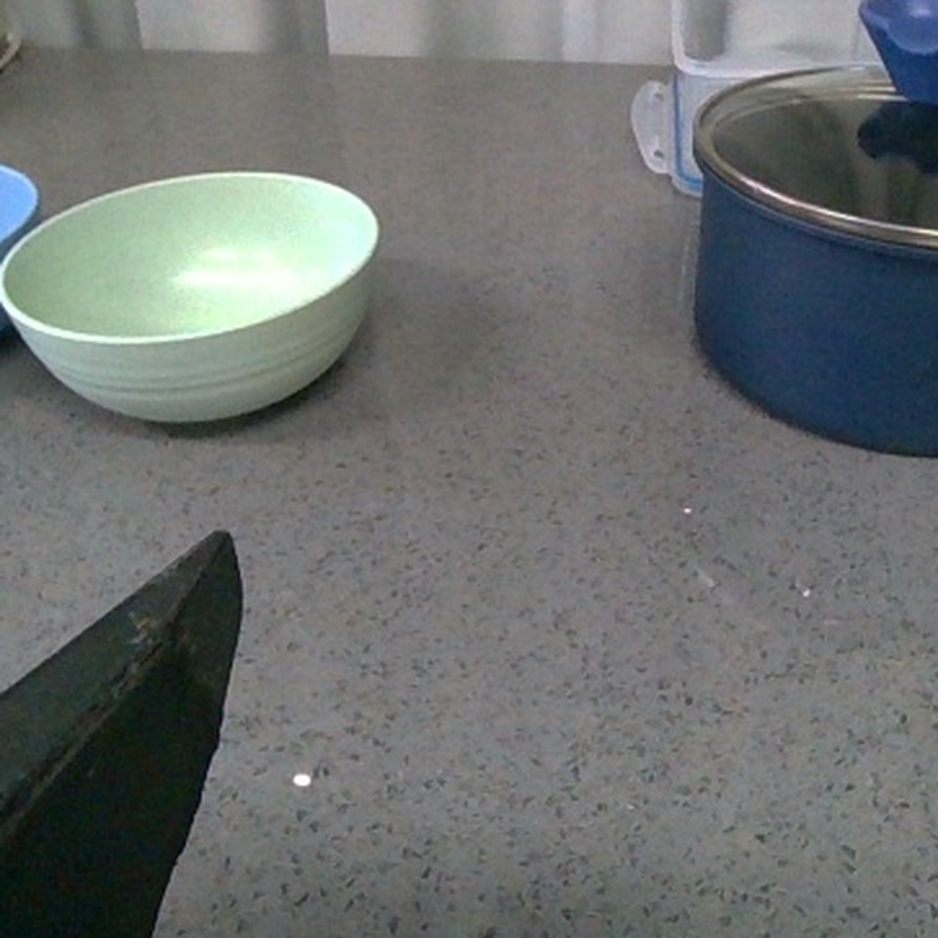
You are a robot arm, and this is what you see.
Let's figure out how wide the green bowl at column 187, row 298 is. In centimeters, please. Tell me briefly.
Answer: 12.8 centimetres, roughly.
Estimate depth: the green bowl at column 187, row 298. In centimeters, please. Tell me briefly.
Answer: Close to 44.1 centimetres.
